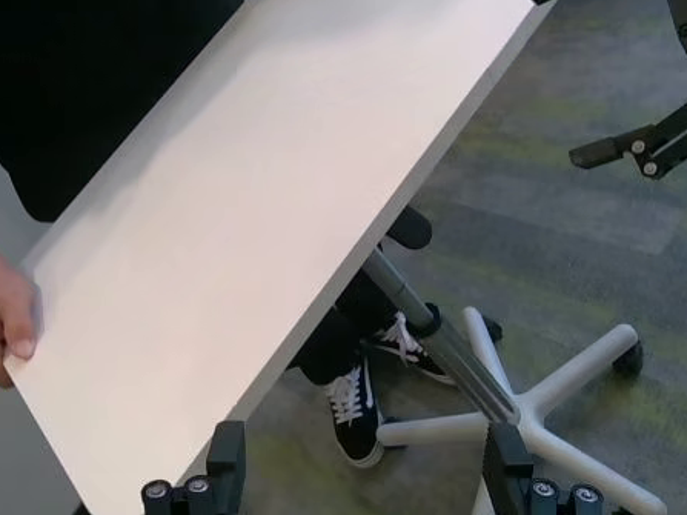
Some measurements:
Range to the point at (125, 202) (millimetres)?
563
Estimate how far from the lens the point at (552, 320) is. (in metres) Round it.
1.16
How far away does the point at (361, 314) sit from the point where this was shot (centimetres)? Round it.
116
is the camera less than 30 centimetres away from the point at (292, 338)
No.
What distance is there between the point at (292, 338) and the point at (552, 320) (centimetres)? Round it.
91
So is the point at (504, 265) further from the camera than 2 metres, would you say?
No.
